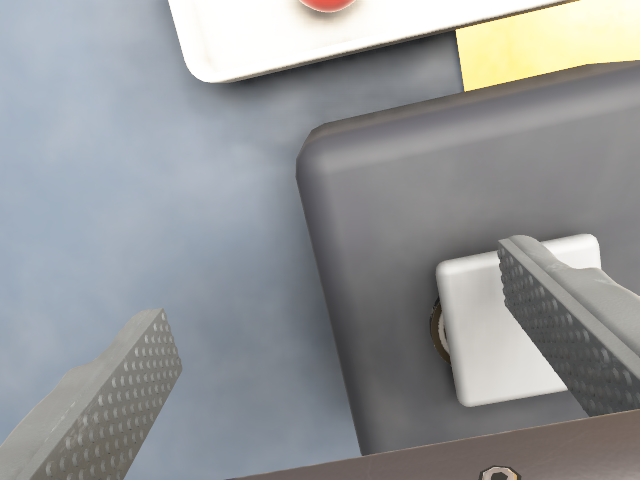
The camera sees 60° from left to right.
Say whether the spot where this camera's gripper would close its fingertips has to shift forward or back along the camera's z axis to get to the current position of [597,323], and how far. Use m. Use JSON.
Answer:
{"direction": "back", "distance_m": 0.071}

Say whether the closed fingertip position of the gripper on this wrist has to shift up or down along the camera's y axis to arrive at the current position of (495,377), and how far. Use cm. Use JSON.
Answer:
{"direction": "down", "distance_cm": 3.1}

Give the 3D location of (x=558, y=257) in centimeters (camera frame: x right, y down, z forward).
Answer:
(8.7, 0.6, 20.1)

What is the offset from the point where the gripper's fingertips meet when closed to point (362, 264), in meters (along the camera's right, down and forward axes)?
(0.012, -0.013, 0.033)

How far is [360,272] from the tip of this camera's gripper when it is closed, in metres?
0.04

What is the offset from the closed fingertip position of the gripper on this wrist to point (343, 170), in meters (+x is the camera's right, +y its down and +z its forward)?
(0.004, -0.048, 0.023)

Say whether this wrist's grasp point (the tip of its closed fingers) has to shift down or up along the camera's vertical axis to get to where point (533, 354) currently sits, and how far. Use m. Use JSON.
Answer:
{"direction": "down", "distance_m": 0.021}

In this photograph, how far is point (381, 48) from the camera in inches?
11.23

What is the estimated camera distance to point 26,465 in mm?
110

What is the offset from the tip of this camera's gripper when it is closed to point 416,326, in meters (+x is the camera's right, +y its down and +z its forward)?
(0.035, 0.013, 0.040)

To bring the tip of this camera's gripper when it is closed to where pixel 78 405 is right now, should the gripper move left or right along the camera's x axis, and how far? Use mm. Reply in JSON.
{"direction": "left", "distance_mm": 61}

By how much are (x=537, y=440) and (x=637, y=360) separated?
4.2 centimetres

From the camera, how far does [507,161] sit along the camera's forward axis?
8.08 inches

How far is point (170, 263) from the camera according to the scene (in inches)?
12.57

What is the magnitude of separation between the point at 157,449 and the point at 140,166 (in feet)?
0.59

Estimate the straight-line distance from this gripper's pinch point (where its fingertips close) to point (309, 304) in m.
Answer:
0.14

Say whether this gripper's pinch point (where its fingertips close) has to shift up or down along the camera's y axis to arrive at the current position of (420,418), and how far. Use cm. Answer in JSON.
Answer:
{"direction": "down", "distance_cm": 5.3}

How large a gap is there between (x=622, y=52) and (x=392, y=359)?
1.12m

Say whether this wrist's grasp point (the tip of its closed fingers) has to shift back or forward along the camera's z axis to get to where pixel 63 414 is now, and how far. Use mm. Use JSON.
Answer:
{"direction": "back", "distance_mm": 59}

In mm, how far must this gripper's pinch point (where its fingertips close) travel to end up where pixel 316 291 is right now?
138
